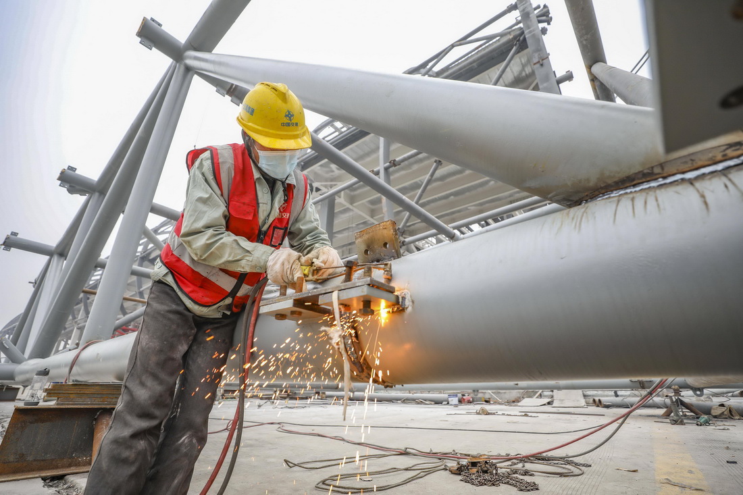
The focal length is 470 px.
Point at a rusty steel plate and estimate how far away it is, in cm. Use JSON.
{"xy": [378, 243], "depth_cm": 204.6}
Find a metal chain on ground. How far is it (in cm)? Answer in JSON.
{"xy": [500, 480], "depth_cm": 257.2}
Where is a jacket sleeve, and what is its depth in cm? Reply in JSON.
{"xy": [213, 226], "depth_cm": 214.9}
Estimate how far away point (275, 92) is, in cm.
241.5
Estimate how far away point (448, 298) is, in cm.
165.5
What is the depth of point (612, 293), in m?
1.366
